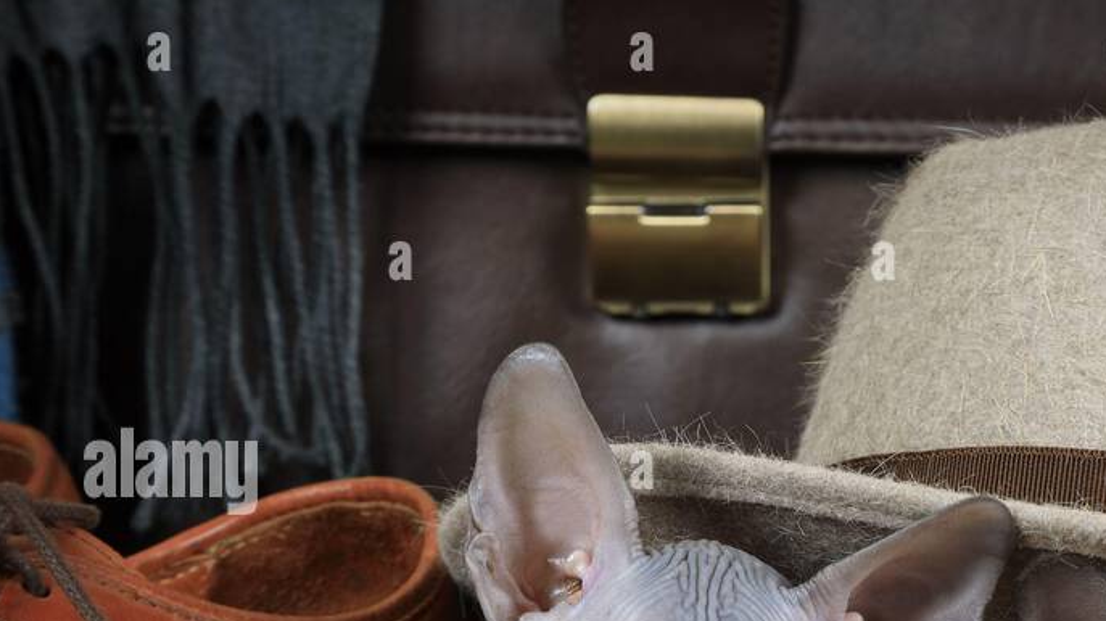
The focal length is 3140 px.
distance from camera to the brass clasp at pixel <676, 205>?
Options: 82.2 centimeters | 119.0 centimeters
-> 82.2 centimeters
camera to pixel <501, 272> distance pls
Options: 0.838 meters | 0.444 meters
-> 0.838 meters
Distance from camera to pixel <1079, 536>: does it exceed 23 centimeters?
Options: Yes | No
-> Yes
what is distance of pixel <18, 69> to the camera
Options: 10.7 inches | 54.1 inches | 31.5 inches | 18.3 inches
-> 31.5 inches
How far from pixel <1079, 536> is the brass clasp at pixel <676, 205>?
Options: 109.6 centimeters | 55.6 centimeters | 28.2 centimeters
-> 28.2 centimeters
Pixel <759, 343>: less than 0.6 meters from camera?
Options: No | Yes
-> No
